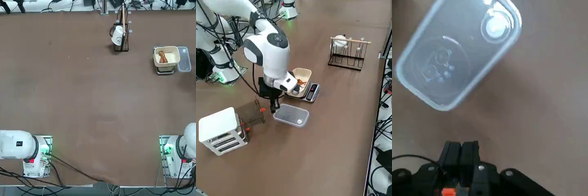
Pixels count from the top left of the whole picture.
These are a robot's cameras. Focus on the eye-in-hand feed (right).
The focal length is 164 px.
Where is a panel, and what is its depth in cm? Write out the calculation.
Pixel: (458, 53)
Opposite edges: (426, 14), (488, 71)
Apparent size = √((488 - 426)² + (71 - 14)²) = 84 px
Real size ≈ 11.8 cm
Depth = focal length × real size / apparent size = 164 × 11.8 / 84 = 23.0 cm
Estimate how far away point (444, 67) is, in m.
0.251
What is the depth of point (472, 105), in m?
0.272
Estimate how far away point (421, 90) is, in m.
0.267
